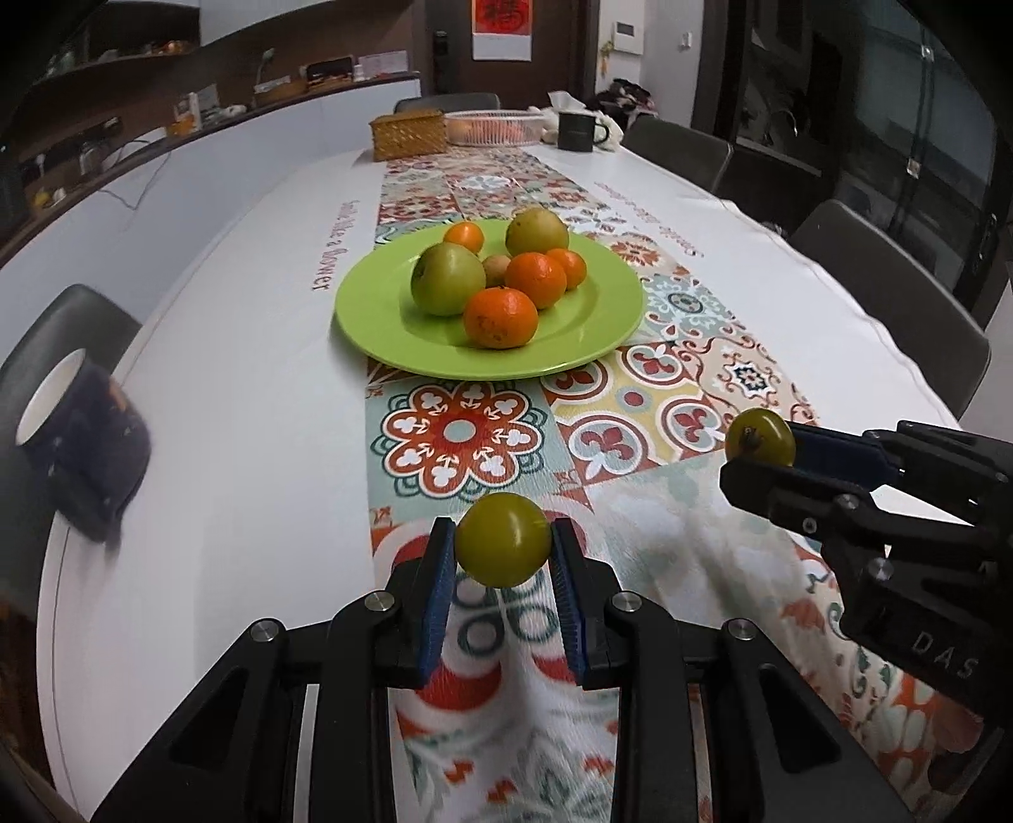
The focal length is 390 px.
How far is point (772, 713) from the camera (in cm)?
4.6
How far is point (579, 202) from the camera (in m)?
0.433
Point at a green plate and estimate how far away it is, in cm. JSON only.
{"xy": [393, 335], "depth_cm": 22.7}
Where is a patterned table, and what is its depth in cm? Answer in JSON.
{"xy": [252, 405], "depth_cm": 20.9}
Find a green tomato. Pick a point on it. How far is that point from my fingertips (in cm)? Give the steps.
Where the fingertips would meet: pixel (501, 531), depth ≈ 13.1 cm
Green tomato: pixel (503, 547), depth ≈ 10.5 cm
Forward = object depth − fingertip depth = 10.5 − 13.1 = -2.6 cm
Right of the fingertips ≈ 0.1 cm
Down from the fingertips ≈ -0.2 cm
Total distance = √(forward² + right² + down²) = √((-2.6)² + 0.1² + (-0.2)²) = 2.6 cm
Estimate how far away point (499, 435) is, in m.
0.194
